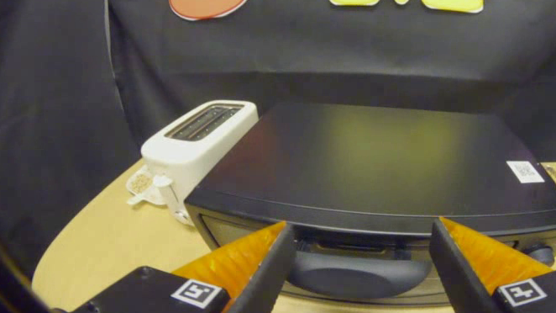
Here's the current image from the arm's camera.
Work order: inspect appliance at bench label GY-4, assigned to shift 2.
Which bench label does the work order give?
GY-4

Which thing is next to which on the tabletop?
The white toaster is next to the large dark toaster oven, on its left.

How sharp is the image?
Slightly soft and grainy

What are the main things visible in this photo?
A white toaster, a large dark toaster oven, a light wooden table, a black cloth backdrop and black-and-orange gripper fingers are in view.

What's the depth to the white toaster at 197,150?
Approx. 13.2 in

